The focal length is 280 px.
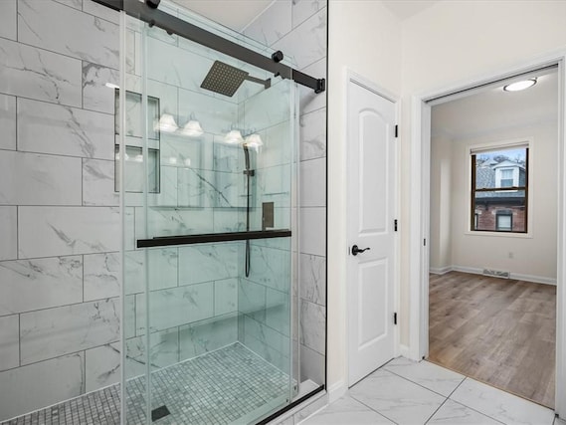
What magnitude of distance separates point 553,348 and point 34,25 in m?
4.62

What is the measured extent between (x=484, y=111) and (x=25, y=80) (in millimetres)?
5508

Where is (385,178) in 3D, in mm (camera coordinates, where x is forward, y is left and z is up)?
(2304, -812, 269)

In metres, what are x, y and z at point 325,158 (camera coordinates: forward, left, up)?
(1.86, -0.27, 0.35)

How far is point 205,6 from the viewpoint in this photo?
7.48ft

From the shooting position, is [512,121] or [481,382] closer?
[481,382]

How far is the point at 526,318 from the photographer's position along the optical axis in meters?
3.40

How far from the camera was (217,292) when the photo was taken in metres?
1.62

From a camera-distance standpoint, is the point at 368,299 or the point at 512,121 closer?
the point at 368,299

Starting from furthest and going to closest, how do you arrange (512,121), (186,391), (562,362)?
(512,121)
(562,362)
(186,391)

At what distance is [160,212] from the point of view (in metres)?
1.22

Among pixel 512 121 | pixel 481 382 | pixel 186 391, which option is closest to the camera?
pixel 186 391

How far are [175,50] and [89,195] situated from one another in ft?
3.82

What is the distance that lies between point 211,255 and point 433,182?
5283 mm

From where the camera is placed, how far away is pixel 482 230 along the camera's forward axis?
5.67 metres

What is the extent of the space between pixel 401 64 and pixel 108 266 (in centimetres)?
282

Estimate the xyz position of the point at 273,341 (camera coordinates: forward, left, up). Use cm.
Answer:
(179, 7, -82)

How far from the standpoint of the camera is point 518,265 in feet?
17.1

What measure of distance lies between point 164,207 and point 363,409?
1.70m

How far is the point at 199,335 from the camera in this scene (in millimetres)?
1503

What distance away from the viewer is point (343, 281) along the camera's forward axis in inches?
75.9

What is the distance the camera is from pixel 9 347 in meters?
1.57

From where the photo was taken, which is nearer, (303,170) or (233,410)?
(233,410)
